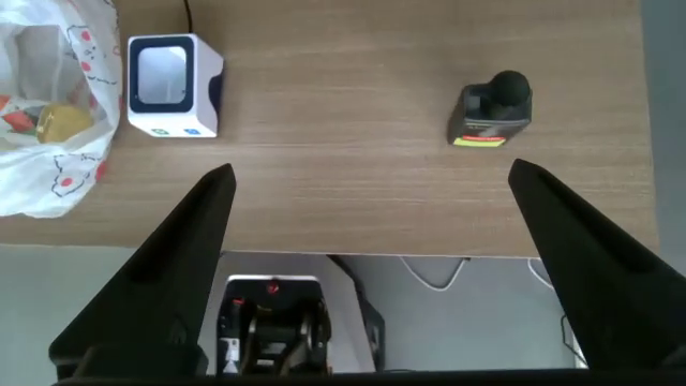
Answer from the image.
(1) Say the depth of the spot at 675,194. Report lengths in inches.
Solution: 41.4 in
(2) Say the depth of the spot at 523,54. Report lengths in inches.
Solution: 16.5 in
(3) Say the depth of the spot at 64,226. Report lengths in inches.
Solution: 18.7 in
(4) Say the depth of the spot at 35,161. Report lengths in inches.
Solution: 16.3 in
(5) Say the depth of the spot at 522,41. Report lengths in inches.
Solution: 16.6 in
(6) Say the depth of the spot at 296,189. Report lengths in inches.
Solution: 17.2 in
